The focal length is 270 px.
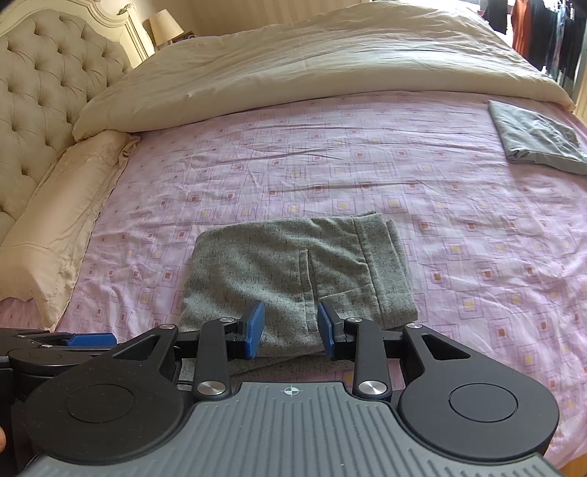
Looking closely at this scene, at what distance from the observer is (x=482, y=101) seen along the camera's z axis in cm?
54.7

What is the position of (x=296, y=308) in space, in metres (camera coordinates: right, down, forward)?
(0.007, 0.071, 0.308)

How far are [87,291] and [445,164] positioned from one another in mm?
771

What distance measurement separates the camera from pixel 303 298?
32.1 centimetres

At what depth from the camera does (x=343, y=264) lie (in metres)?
0.328

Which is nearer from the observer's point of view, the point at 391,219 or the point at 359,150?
the point at 391,219

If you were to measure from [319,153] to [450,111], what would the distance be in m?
0.378

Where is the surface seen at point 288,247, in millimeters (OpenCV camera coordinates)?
(-3, 1, 355)

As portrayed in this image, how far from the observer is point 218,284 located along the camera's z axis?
14.04 inches

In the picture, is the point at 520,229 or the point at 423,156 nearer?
the point at 520,229

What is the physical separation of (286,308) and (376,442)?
268 mm

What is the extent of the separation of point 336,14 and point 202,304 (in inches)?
51.18

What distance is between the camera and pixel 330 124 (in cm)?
58.4

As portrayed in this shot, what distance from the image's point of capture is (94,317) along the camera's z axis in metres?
0.417

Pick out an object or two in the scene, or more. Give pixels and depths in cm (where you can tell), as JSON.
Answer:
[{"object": "cream duvet", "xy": [312, 62], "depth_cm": 68.4}, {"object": "tufted headboard", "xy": [48, 81]}]

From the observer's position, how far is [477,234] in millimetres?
351

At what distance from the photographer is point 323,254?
33.9 cm

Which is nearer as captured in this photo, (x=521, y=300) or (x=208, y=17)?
(x=521, y=300)
